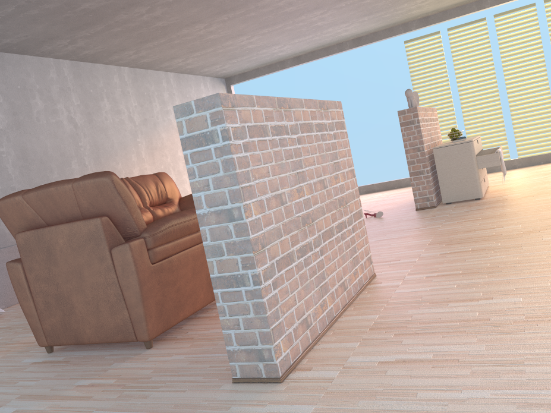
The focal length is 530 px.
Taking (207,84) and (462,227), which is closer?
(462,227)

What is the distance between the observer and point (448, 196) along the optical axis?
18.1ft

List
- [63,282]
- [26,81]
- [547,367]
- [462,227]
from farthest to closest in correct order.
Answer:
1. [26,81]
2. [462,227]
3. [63,282]
4. [547,367]

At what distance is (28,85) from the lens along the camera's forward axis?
5.57 m

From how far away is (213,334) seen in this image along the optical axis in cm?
265

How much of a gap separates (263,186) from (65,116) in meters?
4.69

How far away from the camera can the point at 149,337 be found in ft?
8.50

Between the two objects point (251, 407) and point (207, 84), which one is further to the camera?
point (207, 84)

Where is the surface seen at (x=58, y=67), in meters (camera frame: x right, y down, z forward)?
(-2.48, -1.59, 5.98)

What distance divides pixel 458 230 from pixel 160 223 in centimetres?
237

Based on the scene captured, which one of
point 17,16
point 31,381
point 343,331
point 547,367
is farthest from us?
point 17,16

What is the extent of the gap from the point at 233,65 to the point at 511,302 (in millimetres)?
6936

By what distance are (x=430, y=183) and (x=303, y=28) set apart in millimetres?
2910

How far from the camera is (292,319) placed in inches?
81.3

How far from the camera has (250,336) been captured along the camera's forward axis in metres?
1.93

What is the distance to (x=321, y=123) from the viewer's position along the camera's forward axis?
8.95ft

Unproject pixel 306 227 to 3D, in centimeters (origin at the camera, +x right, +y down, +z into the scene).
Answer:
(14, 9, 233)

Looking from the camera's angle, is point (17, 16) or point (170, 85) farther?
point (170, 85)

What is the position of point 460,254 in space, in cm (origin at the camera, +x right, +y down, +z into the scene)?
(114, 29, 328)

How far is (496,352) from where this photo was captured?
1795mm

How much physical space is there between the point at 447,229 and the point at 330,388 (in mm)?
2707

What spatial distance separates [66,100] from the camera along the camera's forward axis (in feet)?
19.8

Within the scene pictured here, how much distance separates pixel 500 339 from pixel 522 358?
0.18 meters
